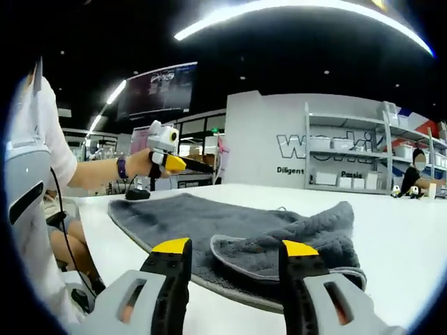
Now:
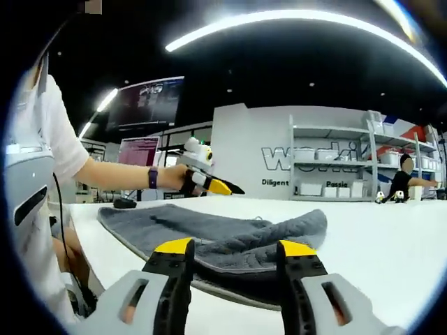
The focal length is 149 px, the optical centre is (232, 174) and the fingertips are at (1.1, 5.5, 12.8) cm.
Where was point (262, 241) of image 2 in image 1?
[296, 236]
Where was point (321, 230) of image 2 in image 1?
[349, 224]
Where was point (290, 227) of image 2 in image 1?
[323, 221]
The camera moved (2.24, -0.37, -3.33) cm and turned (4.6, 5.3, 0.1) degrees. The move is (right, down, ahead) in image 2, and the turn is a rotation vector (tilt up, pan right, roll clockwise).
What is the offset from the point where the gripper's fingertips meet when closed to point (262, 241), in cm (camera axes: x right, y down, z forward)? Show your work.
Same point in image 1: (296, 236)
Lens distortion: too large to triangulate
Estimated depth ≈ 22.5 cm
Right of the camera ≈ 5.0 cm
Down from the camera ≈ 11.1 cm
Offset = (right, down, depth) - fingertips = (5.0, 11.1, 22.5) - (1.1, 5.5, 12.8) = (3.9, 5.6, 9.7) cm
Is that point where the fingertips would close? no
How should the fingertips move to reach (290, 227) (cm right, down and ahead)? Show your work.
Same point in image 1: (323, 221)
Lens distortion: too large to triangulate
Estimated depth ≈ 25.1 cm
Right of the camera ≈ 10.9 cm
Down from the camera ≈ 10.1 cm
Offset = (right, down, depth) - fingertips = (10.9, 10.1, 25.1) - (1.1, 5.5, 12.8) = (9.8, 4.6, 12.3) cm
Is that point where the fingertips would close? no
